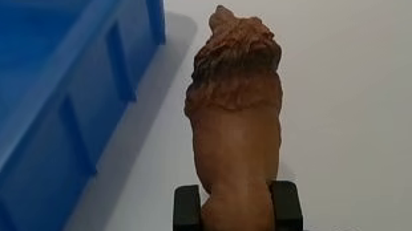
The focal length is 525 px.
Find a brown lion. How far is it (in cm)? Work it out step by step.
Location: (238, 105)
Opposite edges: (193, 156), (279, 159)
Apparent size = √((279 - 193)² + (159 - 156)²) = 86 px
True size ≈ 2.8 cm
Depth = focal length · true size / apparent size = 525 · 2.8 / 86 = 17.1 cm
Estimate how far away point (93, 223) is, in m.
0.22
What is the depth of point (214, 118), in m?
0.17
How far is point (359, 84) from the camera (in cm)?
27.4
